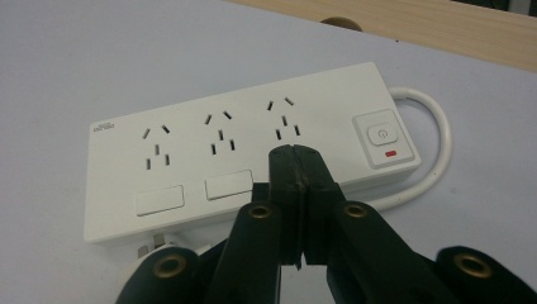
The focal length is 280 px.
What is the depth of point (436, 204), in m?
0.181
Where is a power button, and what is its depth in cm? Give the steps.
Pixel: (381, 132)
Edges: (368, 137), (395, 131)
Size in the image = √((395 - 368)² + (137 - 131)²) = 28 px
Actual size ≈ 1.8 cm
Distance = focal length · actual size / size in the image = 280 · 1.8 / 28 = 18.0 cm
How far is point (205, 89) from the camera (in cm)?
23.3
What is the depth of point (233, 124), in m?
0.189
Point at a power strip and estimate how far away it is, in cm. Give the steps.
Pixel: (177, 161)
Edges: (88, 187), (399, 118)
Size in the image = √((399 - 88)² + (187 - 118)²) = 319 px
Actual size ≈ 20.8 cm
Distance = focal length · actual size / size in the image = 280 · 20.8 / 319 = 18.3 cm
